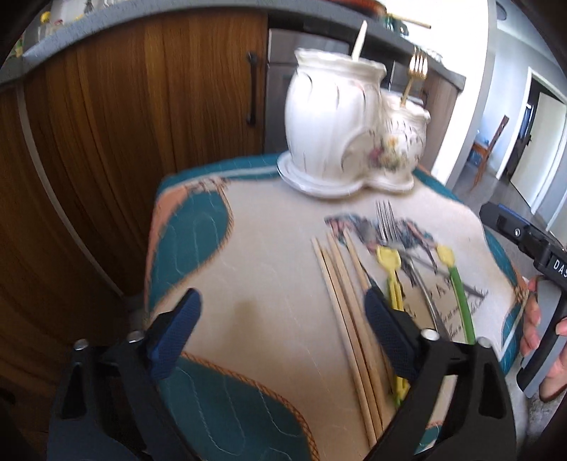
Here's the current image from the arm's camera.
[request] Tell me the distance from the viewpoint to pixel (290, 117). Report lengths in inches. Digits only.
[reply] 7
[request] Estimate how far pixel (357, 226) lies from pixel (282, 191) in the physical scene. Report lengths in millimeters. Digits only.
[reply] 90
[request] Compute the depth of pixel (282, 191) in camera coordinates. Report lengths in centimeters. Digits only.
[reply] 24
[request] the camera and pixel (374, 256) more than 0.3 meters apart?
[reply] No
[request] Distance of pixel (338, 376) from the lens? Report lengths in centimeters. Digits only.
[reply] 11
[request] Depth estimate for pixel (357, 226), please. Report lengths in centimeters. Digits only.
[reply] 21
